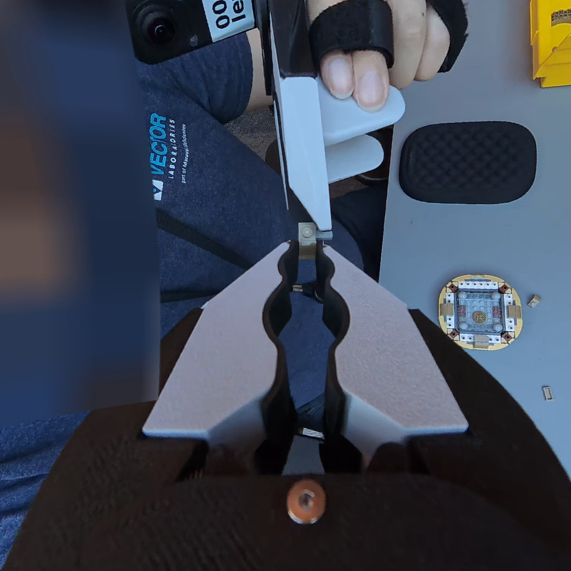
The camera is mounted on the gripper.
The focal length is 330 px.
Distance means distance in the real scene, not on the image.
The Euclidean distance from the spot at pixel (304, 104) to the spot at pixel (491, 398) measures one hundred twenty-six millimetres.
distance from the spot at pixel (348, 163) to the spot at pixel (251, 138) is roughly one thousand three hundred sixty-six millimetres
The spot at pixel (276, 349) has a depth from the camera of eighty-three millimetres.
Measured in 3D, the distance from the spot at pixel (252, 218) to the spot at pixel (276, 349) is three hundred eight millimetres.
Looking at the spot at pixel (194, 358) and the spot at pixel (348, 163), the camera sits closer to the spot at pixel (194, 358).
The distance between the lens and the spot at pixel (252, 218) is three hundred seventy-five millimetres.
From the lens, the spot at pixel (251, 138) is about one thousand four hundred nine millimetres away.
